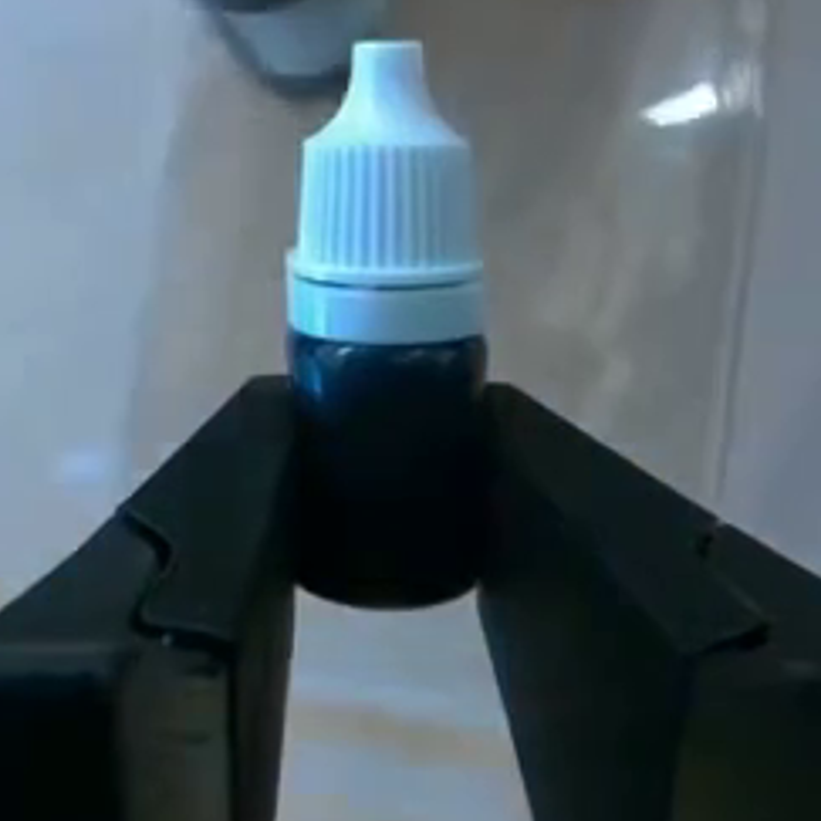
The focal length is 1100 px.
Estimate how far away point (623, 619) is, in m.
0.069
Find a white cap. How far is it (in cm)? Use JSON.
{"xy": [390, 211], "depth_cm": 9.3}
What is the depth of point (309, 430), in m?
0.095
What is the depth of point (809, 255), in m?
0.215
